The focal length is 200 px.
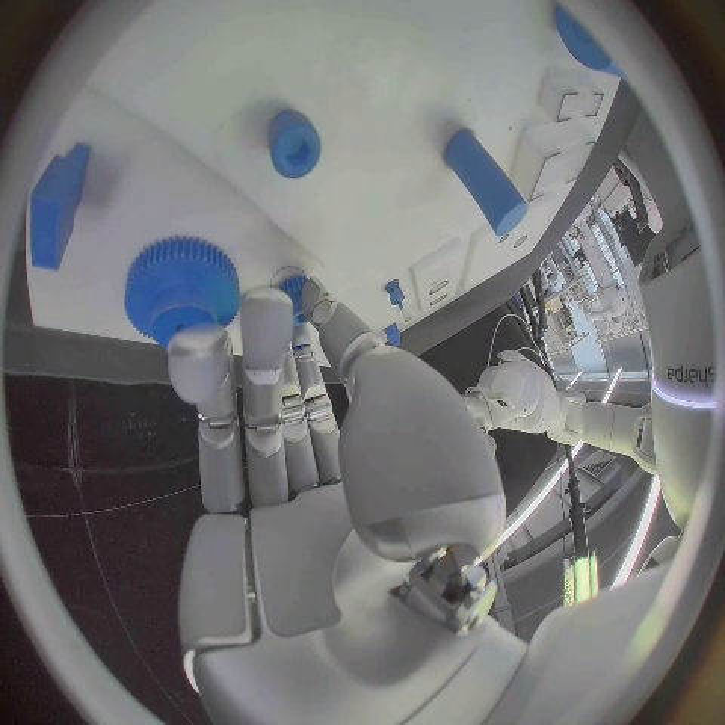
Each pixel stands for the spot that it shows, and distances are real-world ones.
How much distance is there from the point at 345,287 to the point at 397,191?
8.1 cm

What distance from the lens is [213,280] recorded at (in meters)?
0.078

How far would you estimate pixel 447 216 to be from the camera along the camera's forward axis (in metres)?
0.123

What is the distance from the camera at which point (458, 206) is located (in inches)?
4.42

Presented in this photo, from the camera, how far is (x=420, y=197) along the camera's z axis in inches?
3.51

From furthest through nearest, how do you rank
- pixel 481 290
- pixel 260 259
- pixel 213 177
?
1. pixel 481 290
2. pixel 260 259
3. pixel 213 177

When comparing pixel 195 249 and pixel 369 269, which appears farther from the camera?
pixel 369 269

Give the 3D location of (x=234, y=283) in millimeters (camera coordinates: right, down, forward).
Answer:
(-62, -32, 90)

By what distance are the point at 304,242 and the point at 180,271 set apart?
0.057 m

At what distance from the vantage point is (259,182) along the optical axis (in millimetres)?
53

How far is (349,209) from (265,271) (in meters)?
0.056

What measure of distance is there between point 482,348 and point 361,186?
76.0 cm

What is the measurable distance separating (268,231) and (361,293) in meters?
0.101

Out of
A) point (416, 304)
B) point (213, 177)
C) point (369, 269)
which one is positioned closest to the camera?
point (213, 177)

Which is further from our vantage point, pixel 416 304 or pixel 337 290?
pixel 416 304

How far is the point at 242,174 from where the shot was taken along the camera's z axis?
0.157 feet

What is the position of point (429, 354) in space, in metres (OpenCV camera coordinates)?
(0.270, -0.023, 0.715)

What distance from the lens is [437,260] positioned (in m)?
0.162

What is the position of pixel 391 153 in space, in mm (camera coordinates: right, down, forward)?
(14, -65, 62)

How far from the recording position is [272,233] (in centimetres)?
8.7

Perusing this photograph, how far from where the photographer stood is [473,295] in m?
0.334

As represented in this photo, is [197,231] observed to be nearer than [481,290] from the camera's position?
Yes

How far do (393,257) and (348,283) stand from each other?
3.8 cm
